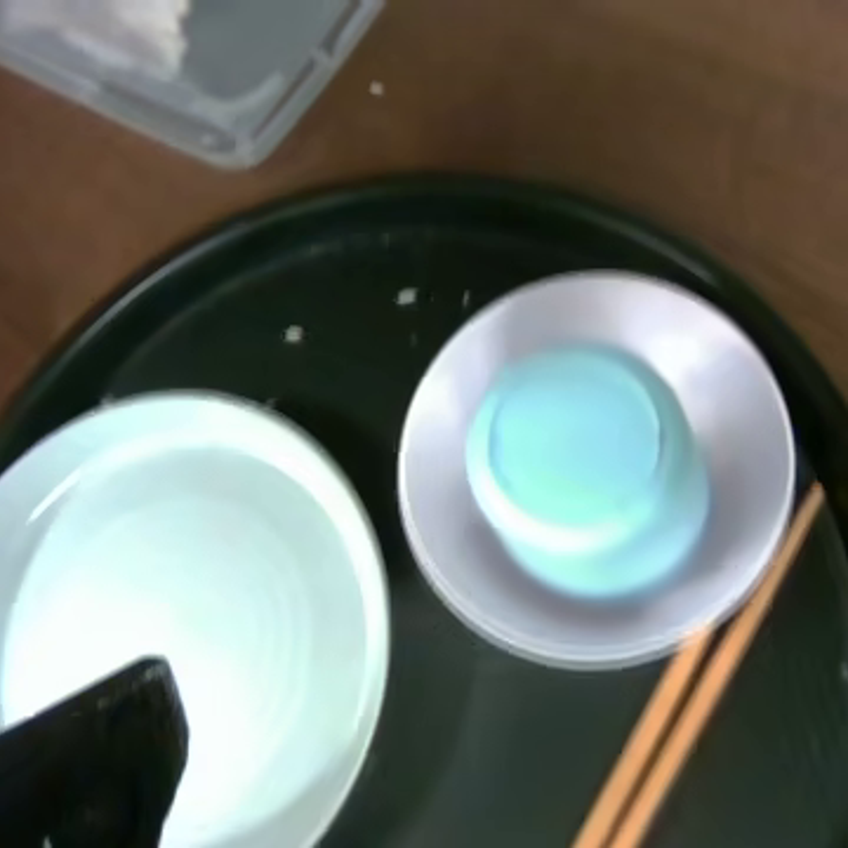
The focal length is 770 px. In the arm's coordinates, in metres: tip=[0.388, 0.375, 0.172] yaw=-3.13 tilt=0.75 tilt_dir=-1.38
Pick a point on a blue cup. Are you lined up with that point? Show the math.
Blue cup: pixel (585, 460)
Spot straight below the gripper: (623, 680)
Offset right in the picture ≈ -0.003 m
Offset up in the picture ≈ 0.054 m
Picture right, in the arm's axes = (cos(yaw), sin(yaw)) = (cos(-3.13), sin(-3.13)) = (-1.000, -0.012)
Picture up, in the arm's axes = (-sin(yaw), cos(yaw)) = (0.012, -1.000)
Move = offset right × picture right + offset up × picture up = -0.003 × (-1.000, -0.012) + 0.054 × (0.012, -1.000) = (0.004, -0.054) m
Goal = tip + move = (0.388, 0.375) + (0.004, -0.054) = (0.392, 0.321) m
Distance to move = √(0.004² + (-0.054)²) = 0.054 m
Lined up (within 0.02 m)? 0.054 ≥ 0.02, so no
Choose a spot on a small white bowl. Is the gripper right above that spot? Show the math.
Small white bowl: pixel (166, 540)
Spot straight below the gripper: (623, 680)
Offset right in the picture ≈ -0.176 m
Offset up in the picture ≈ 0.049 m
Picture right, in the arm's axes = (cos(yaw), sin(yaw)) = (cos(-3.13), sin(-3.13)) = (-1.000, -0.012)
Picture up, in the arm's axes = (-sin(yaw), cos(yaw)) = (0.012, -1.000)
Move = offset right × picture right + offset up × picture up = -0.176 × (-1.000, -0.012) + 0.049 × (0.012, -1.000) = (0.177, -0.047) m
Goal = tip + move = (0.388, 0.375) + (0.177, -0.047) = (0.565, 0.328) m
Distance to move = √(0.177² + (-0.047)²) = 0.183 m
Lined up (within 0.02 m)? 0.183 ≥ 0.02, so no
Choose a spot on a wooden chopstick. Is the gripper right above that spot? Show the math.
Wooden chopstick: pixel (618, 797)
Spot straight below the gripper: (623, 680)
Offset right in the picture ≈ -0.002 m
Offset up in the picture ≈ -0.036 m
Picture right, in the arm's axes = (cos(yaw), sin(yaw)) = (cos(-3.13), sin(-3.13)) = (-1.000, -0.012)
Picture up, in the arm's axes = (-sin(yaw), cos(yaw)) = (0.012, -1.000)
Move = offset right × picture right + offset up × picture up = -0.002 × (-1.000, -0.012) + (-0.036) × (0.012, -1.000) = (0.002, 0.036) m
Goal = tip + move = (0.388, 0.375) + (0.002, 0.036) = (0.390, 0.411) m
Distance to move = √(0.002² + 0.036²) = 0.036 m
Lined up (within 0.02 m)? 0.036 ≥ 0.02, so no
